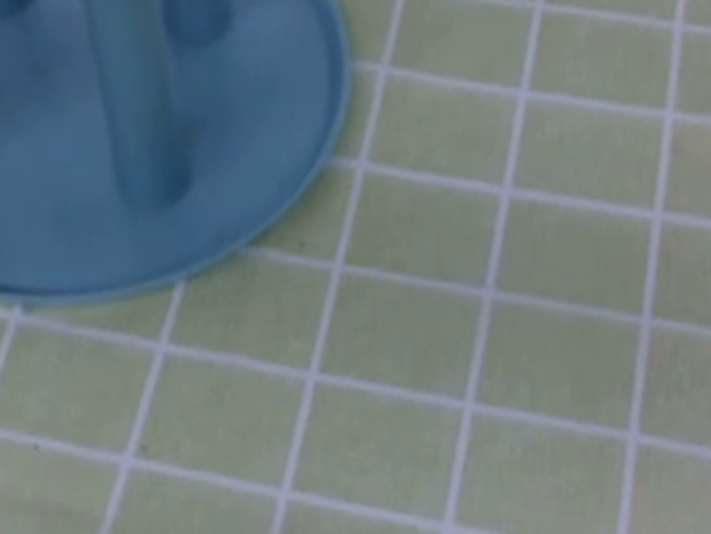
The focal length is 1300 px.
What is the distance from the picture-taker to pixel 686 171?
454 mm

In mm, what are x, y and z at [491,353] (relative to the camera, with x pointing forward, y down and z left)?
(414, 27, -42)

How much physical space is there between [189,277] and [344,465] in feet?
0.267

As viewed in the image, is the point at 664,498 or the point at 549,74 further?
the point at 549,74

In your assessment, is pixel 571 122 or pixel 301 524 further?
pixel 571 122

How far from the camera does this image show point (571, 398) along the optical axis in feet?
1.337

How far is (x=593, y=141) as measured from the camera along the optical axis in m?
0.459

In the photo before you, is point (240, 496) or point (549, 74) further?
point (549, 74)

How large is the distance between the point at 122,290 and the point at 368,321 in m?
0.079

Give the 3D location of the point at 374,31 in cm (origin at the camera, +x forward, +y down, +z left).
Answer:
(47.9, -8.4, -0.6)

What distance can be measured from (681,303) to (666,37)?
10.8 centimetres

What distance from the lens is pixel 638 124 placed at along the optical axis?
46.4 cm

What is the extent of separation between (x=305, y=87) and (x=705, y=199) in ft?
0.454

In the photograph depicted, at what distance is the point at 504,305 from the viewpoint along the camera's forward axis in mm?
423

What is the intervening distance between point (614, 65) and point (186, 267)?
17.1 cm

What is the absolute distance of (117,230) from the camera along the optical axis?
1.393ft

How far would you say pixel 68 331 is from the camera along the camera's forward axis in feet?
1.335

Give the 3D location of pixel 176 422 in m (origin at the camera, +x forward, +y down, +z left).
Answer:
(0.393, 0.047, 0.054)

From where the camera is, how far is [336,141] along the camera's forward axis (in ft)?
1.483

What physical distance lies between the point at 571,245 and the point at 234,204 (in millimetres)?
111

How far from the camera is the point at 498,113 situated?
1.519ft
